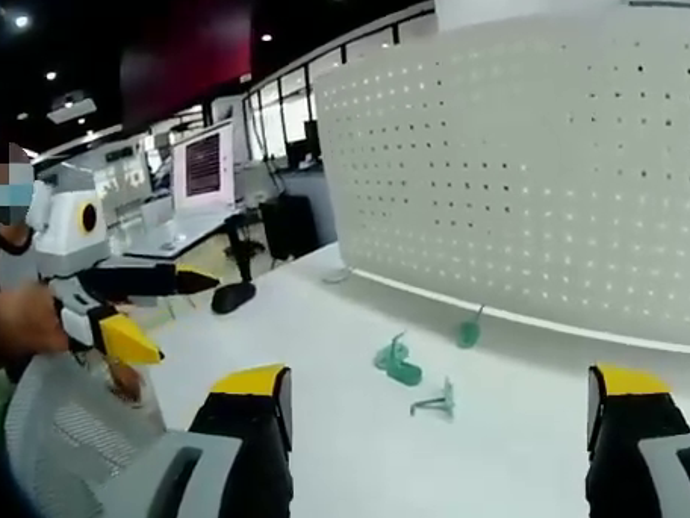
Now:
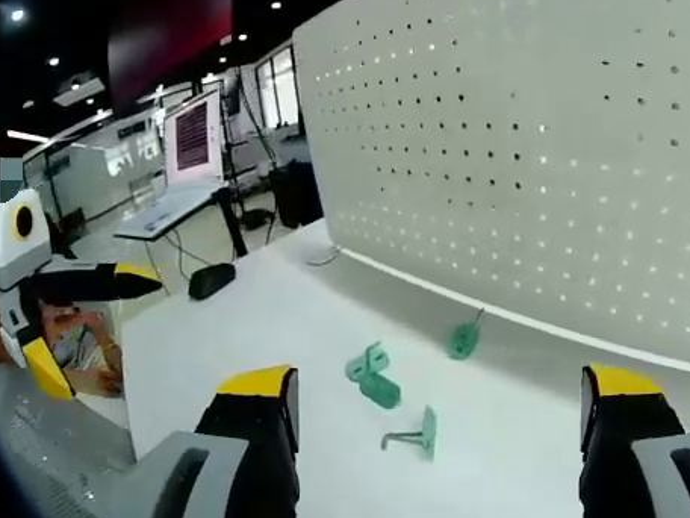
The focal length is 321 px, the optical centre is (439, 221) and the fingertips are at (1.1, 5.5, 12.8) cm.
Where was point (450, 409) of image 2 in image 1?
[463, 384]
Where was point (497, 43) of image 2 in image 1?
[488, 101]
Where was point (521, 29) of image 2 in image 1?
[506, 91]
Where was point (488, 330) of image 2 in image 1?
[487, 326]
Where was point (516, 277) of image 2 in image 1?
[508, 282]
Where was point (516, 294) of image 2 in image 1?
[508, 296]
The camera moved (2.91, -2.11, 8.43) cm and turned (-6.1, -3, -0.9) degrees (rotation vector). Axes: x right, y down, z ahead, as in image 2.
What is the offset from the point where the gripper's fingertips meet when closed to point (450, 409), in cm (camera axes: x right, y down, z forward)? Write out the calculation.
Same point in image 1: (463, 384)
Lens distortion: too large to triangulate
Estimated depth ≈ 23.8 cm
Right of the camera ≈ 0.9 cm
Down from the camera ≈ 15.9 cm
From the fingertips = (right, down, depth) - fingertips = (0.9, 15.9, 23.8) - (1.1, 5.5, 12.8) = (-0.2, 10.4, 11.0) cm
Between the fingers? no
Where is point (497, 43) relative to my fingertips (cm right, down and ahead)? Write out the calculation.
Same point in image 1: (488, 101)
Lens distortion: too large to triangulate
Estimated depth ≈ 22.7 cm
Right of the camera ≈ 4.7 cm
Down from the camera ≈ -14.4 cm
From the fingertips = (right, down, depth) - fingertips = (4.7, -14.4, 22.7) - (1.1, 5.5, 12.8) = (3.6, -19.9, 9.9) cm
Between the fingers? no
